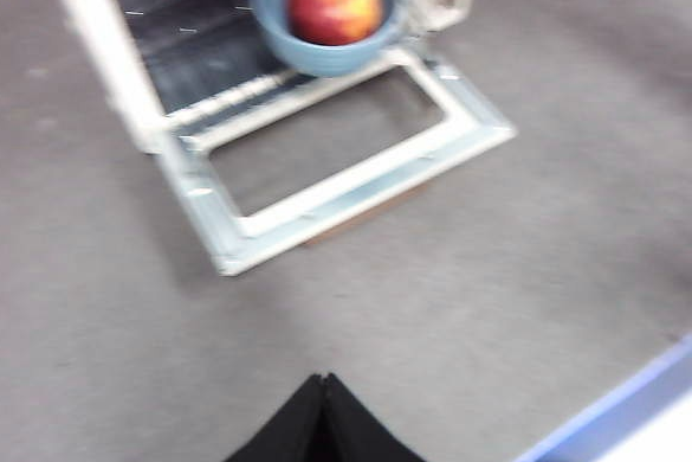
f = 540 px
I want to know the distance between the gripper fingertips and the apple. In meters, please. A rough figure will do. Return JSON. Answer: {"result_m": 0.44}
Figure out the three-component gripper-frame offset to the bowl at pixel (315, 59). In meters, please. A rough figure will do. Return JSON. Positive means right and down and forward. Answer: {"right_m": -0.01, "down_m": -0.09, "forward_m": 0.39}
